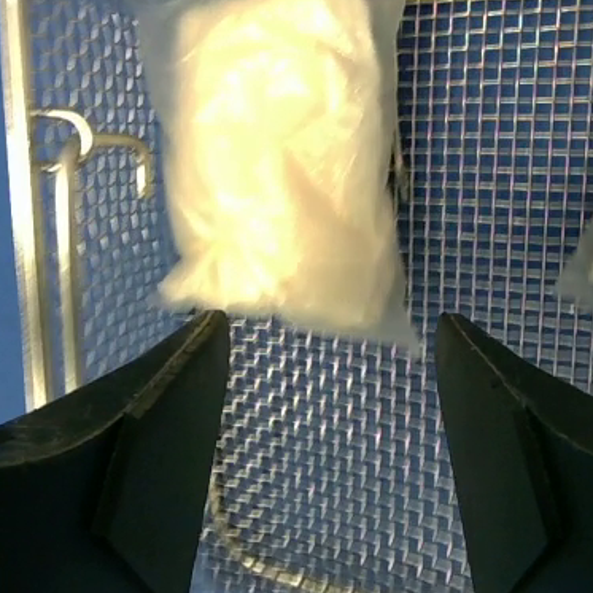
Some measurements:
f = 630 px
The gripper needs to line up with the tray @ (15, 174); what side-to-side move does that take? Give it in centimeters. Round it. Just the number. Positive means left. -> 8
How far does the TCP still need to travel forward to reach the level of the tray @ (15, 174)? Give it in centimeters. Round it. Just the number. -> 4
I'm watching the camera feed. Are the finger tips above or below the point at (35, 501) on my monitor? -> above
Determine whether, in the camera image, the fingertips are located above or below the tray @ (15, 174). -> below
